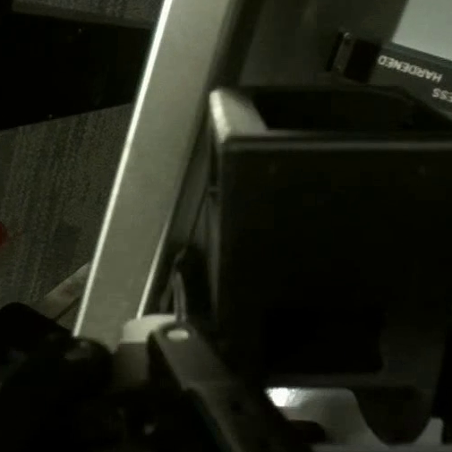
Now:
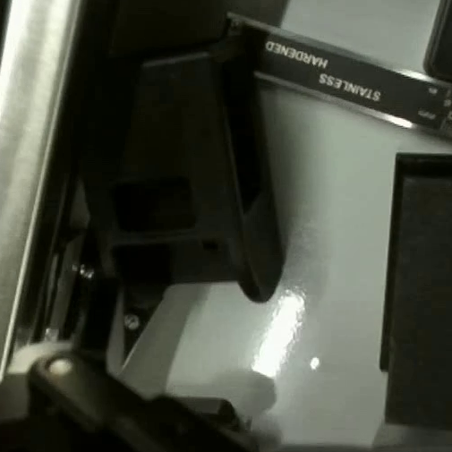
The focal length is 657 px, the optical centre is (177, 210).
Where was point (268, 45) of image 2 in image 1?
[381, 59]
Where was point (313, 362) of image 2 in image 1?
hidden
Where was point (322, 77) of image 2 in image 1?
[436, 91]
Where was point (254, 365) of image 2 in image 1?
hidden
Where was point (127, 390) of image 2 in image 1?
on the gripper
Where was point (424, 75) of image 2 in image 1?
out of view
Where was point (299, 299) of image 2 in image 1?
hidden
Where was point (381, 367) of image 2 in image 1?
out of view
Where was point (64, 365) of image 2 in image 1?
on the gripper
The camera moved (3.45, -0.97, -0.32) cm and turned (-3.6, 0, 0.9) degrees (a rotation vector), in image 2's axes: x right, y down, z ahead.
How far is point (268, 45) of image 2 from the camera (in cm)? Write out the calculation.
Match in image 1: (381, 59)
Lens distortion: small
Without the rotation = (381, 59) rotated by (3.6, 0, -0.9) degrees = (382, 12)
Parallax in x = 382 − 268 = 114 px
Pixels from centre = 382 − 177 = 205 px
Depth = (focal length × move right − pixels from centre × move ahead) / parallax = (657 × 3.45 − 205 × (-0.32)) / 114 = (2266.65 − (-65.6)) / 114 = 2332.25 / 114 = 20.5 cm
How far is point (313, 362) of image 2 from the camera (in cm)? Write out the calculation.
Match in image 1: hidden, so can't triangulate
Depth ≈ 24.0 cm
